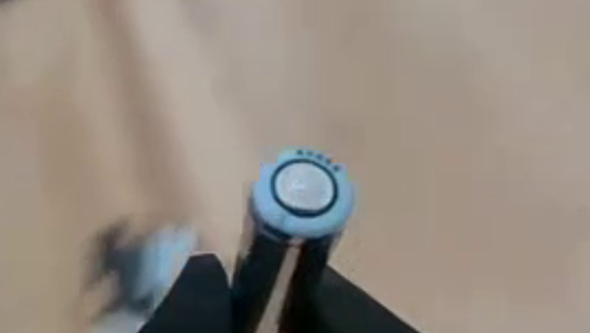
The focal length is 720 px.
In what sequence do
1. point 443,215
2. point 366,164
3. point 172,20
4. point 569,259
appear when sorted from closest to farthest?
point 569,259, point 443,215, point 366,164, point 172,20

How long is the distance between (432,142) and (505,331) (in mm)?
97

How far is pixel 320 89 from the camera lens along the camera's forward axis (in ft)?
1.277

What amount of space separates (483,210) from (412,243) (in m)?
0.034

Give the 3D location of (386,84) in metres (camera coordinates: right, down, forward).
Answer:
(0.046, -0.042, 0.379)

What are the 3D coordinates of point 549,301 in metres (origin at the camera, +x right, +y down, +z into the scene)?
(0.099, 0.053, 0.299)

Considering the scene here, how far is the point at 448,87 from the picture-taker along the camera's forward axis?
1.207 ft

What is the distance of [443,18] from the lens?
0.393m

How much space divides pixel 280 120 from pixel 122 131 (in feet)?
0.321

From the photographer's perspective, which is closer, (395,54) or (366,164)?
(366,164)

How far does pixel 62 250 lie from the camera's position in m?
0.376

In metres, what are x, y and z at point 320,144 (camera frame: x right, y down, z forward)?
(0.011, -0.011, 0.370)

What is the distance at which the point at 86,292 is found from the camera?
35.7 cm

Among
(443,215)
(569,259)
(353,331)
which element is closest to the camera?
(353,331)

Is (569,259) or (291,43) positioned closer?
(569,259)

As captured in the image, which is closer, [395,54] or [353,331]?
[353,331]

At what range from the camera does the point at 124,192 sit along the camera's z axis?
1.269 feet

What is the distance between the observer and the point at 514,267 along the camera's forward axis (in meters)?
0.310

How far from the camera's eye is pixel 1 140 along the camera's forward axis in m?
0.437

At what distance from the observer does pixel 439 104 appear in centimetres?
36.3

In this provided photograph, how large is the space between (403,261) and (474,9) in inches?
5.83

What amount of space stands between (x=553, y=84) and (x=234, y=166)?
15.8 cm

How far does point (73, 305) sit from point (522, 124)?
0.235m
